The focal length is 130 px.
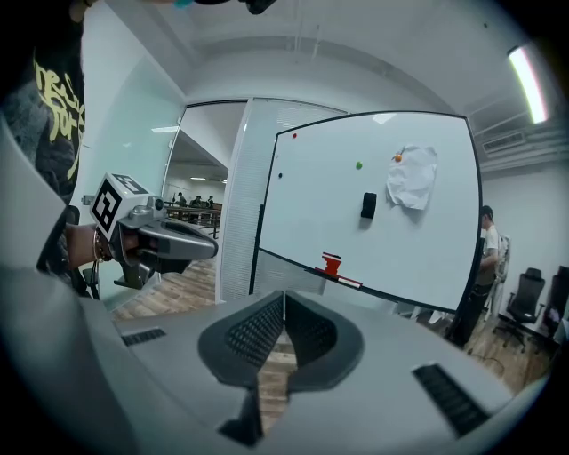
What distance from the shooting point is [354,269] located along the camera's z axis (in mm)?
535

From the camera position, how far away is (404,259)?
0.412 metres

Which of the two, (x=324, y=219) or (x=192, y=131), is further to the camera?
(x=192, y=131)

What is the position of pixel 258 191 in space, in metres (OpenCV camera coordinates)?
(-0.236, -0.313, 1.222)

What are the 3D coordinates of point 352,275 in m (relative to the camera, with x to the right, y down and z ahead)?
(0.306, 0.222, 0.537)

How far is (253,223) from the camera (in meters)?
1.226

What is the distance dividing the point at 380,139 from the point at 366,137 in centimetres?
6.8

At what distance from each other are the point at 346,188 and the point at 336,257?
1.079ft

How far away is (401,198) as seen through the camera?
16.96 inches

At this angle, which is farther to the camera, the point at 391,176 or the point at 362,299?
the point at 362,299

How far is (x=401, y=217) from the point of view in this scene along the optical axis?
0.437 m

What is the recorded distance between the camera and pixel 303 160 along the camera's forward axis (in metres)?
0.774

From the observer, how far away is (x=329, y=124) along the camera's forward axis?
67.7 centimetres

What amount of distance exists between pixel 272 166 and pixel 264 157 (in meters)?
0.351

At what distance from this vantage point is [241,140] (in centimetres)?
121.3

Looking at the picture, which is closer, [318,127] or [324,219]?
[324,219]

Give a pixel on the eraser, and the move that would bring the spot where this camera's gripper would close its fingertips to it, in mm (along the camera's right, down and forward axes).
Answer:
(368,206), offset (371, -132, 410)

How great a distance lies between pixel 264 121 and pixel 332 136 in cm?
92.3
